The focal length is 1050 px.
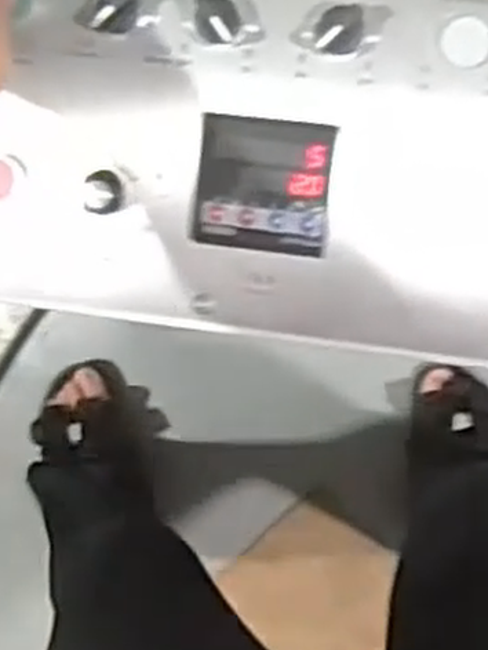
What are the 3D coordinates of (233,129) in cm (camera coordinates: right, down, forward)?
(-0.6, -10.8, 57.1)

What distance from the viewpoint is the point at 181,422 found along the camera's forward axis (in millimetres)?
1288

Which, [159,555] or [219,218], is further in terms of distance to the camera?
[159,555]

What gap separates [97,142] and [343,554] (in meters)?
0.777

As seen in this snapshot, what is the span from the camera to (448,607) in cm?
72.3

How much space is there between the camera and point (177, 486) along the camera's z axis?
4.222 ft

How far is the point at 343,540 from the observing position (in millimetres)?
1242

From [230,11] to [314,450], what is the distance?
31.24 inches

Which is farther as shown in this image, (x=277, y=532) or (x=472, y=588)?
(x=277, y=532)

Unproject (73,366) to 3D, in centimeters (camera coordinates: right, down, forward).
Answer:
(-21.2, 5.1, 129.5)

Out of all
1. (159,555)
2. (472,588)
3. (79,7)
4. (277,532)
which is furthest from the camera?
(277,532)

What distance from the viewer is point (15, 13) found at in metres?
0.549

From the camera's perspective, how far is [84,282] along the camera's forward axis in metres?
0.581

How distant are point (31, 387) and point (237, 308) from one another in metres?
0.763

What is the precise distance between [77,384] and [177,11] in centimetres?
73.2

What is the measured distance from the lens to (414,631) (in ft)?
2.398

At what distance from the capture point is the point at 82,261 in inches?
22.93

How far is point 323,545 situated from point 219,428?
0.182 m

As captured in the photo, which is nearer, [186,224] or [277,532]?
[186,224]

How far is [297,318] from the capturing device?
58.7 cm

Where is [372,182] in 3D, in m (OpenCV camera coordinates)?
(0.070, -0.078, 0.576)

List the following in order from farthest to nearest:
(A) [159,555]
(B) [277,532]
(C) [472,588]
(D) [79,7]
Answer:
(B) [277,532]
(A) [159,555]
(C) [472,588]
(D) [79,7]

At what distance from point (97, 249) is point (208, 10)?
0.475 feet
